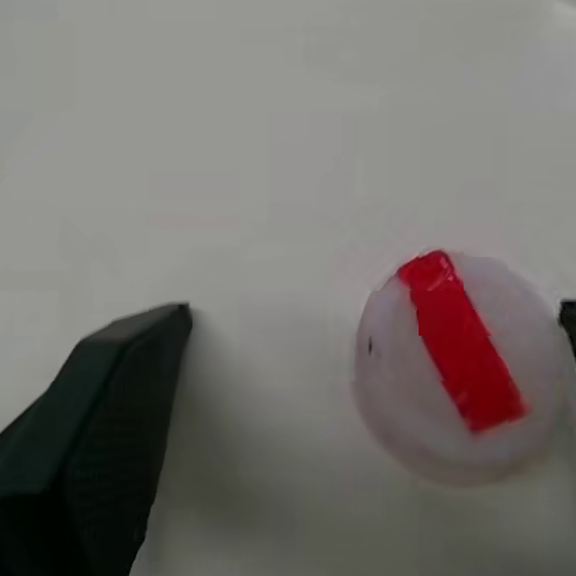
how long the red strip located at (476, 380) in real life
3.1 cm.
Could you estimate how far the red strip located at (476, 380) is from the camera?
8.5 cm.
